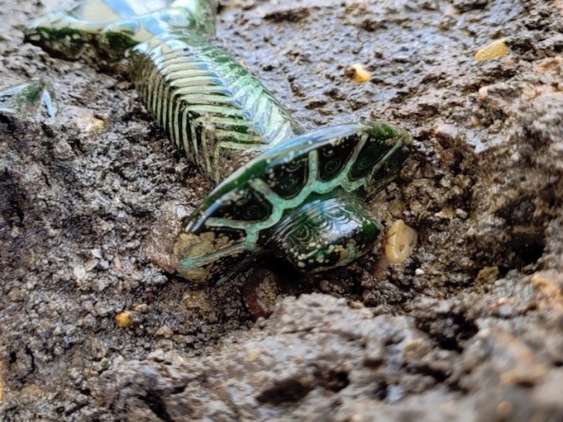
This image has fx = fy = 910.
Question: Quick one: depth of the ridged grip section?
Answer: About 22.7 centimetres.

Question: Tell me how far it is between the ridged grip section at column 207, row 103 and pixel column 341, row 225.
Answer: About 4.8 centimetres.

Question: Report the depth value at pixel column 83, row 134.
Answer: About 24.1 centimetres.

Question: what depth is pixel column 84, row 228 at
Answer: About 22.8 centimetres.

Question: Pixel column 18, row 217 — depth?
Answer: About 23.4 centimetres.

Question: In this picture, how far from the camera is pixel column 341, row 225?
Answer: About 20.1 centimetres.

